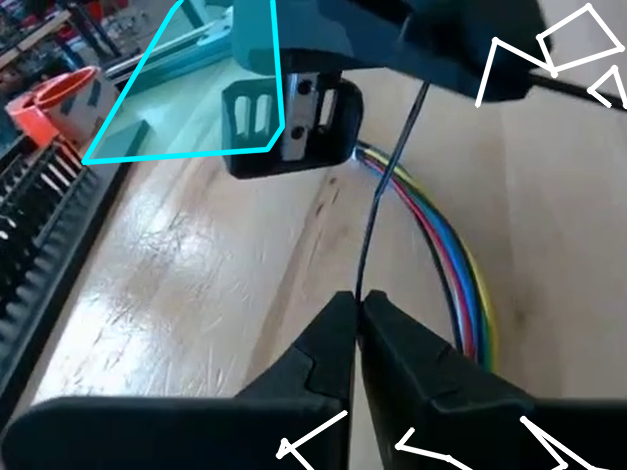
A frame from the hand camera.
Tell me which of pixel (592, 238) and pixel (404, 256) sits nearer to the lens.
pixel (592, 238)
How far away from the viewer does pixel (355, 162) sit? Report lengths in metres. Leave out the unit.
0.233
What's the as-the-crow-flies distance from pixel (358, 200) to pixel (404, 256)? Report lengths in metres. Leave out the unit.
0.047
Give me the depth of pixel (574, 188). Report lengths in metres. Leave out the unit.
0.160
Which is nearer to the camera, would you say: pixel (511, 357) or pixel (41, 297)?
pixel (511, 357)
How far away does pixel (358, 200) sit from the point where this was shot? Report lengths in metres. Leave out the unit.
0.211
